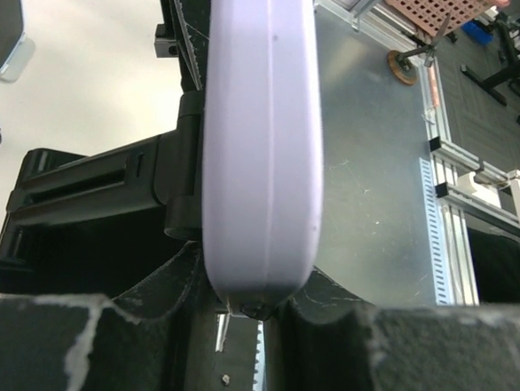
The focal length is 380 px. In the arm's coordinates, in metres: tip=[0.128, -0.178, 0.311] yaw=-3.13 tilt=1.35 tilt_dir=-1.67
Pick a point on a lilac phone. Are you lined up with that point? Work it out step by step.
Lilac phone: at (264, 142)
Spot straight below the gripper: (107, 311)
Offset right in the image ≈ -0.030 m (as if seen from straight overhead; perspective puts the point's pixel right of the landing spot)
Offset up in the image ≈ -0.010 m (as if seen from straight overhead; perspective puts the point's pixel above the landing spot)
Image right, in the arm's axes = (cos(yaw), sin(yaw)) = (cos(-3.13), sin(-3.13)) = (-1.000, -0.012)
Image up, in the arm's axes = (-sin(yaw), cos(yaw)) = (0.012, -1.000)
Move = offset right × image right + offset up × image up = -0.030 × (-1.000, -0.012) + (-0.010) × (0.012, -1.000) = (0.030, 0.010) m
Target = tip + move = (0.128, -0.178) + (0.030, 0.010) = (0.158, -0.168) m
Distance to move = √(0.030² + 0.010²) = 0.032 m
Lined up (within 0.02 m)? 0.032 ≥ 0.02, so no
